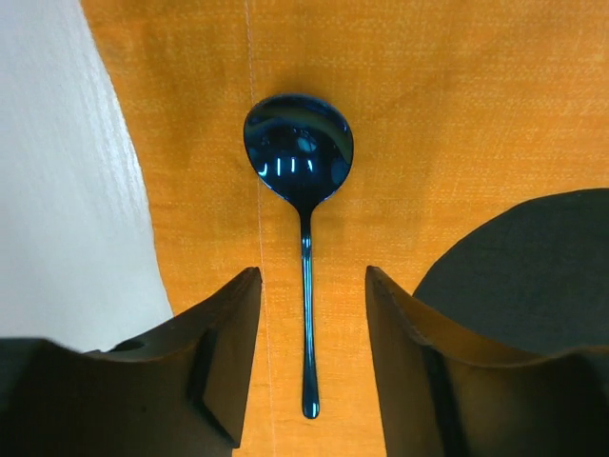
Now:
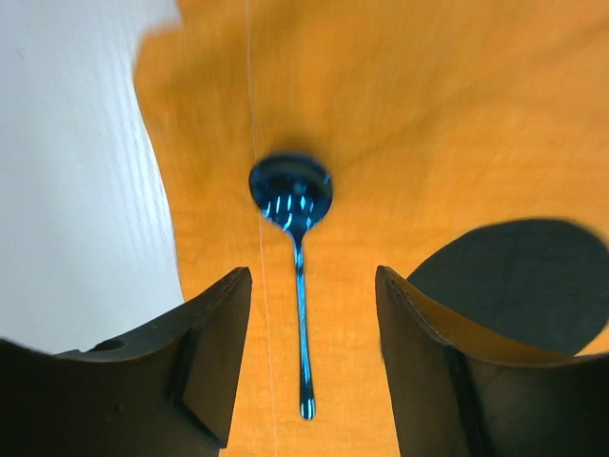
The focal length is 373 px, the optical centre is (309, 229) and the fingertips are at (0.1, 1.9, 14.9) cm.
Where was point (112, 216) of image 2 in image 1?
[69, 183]
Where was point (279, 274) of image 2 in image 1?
[281, 256]
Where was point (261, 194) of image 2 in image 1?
[258, 153]
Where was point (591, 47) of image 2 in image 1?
out of view
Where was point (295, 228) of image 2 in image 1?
[303, 200]
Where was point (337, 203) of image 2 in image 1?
[357, 168]
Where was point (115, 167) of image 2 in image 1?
[68, 117]
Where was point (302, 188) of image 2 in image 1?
[313, 147]
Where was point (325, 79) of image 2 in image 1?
out of view
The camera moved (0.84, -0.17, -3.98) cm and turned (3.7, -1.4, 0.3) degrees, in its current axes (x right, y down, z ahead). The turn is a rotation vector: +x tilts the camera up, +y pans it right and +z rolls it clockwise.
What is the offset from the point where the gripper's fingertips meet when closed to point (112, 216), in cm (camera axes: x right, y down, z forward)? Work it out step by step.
Match in image 1: (69, 183)
Lens distortion: small
Without the rotation = (69, 183) rotated by (-3.7, 1.4, -0.3) degrees = (83, 209)
Parallax in x = 83 − 112 = -29 px
Pixels from centre = 83 − 309 = -226 px
Depth = (focal length × move right − pixels from centre × move ahead) ÷ parallax = (373 × 0.84 − (-226) × (-3.98)) ÷ (-29) = (313.32 − 899.48) ÷ (-29) = -586.16 ÷ (-29) = 20.2 cm
Right of the camera = (x − centre x) × depth ÷ focal length = (112 − 309) × 20.2 ÷ 373 = -10.7 cm
Down from the camera = (y − centre y) × depth ÷ focal length = (216 − 229) × 20.2 ÷ 373 = -0.7 cm
Offset = (right, down, depth) − fingertips = (-10.7, -0.7, 20.2) − (0.1, 1.9, 14.9) = (-10.8, -2.6, 5.3) cm
Between the fingers? no
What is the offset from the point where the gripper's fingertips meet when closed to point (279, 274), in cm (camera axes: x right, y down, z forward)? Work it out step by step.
Match in image 1: (281, 256)
Lens distortion: small
Without the rotation = (281, 256) rotated by (-3.7, 1.4, -0.3) degrees = (290, 280)
Parallax in x = 290 − 279 = 11 px
Pixels from centre = 290 − 309 = -19 px
Depth = (focal length × move right − pixels from centre × move ahead) ÷ parallax = (373 × 0.84 − (-19) × (-3.98)) ÷ 11 = (313.32 − 75.62) ÷ 11 = 237.7 ÷ 11 = 21.6 cm
Right of the camera = (x − centre x) × depth ÷ focal length = (279 − 309) × 21.6 ÷ 373 = -1.7 cm
Down from the camera = (y − centre y) × depth ÷ focal length = (274 − 229) × 21.6 ÷ 373 = 2.6 cm
Offset = (right, down, depth) − fingertips = (-1.7, 2.6, 21.6) − (0.1, 1.9, 14.9) = (-1.8, 0.7, 6.7) cm
Between the fingers? no
